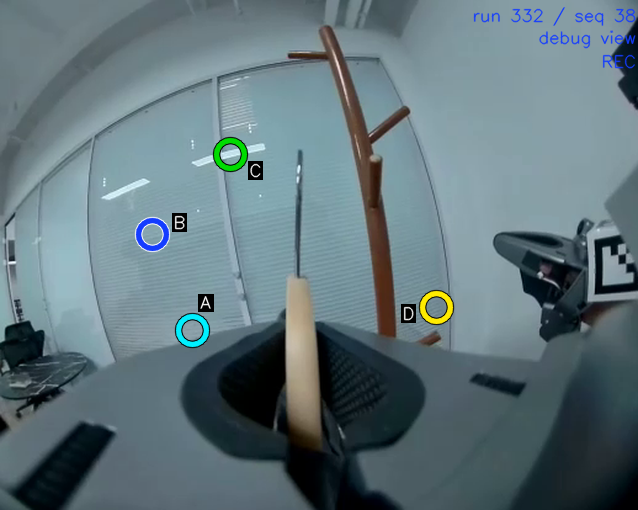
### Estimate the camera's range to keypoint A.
approx. 79.8 centimeters

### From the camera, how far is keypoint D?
approx. 97.9 centimeters

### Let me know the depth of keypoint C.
approx. 77.1 centimeters

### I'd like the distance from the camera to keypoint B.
approx. 74.3 centimeters

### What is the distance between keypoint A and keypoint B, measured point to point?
approx. 54.6 centimeters

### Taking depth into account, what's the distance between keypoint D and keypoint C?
approx. 137.3 centimeters

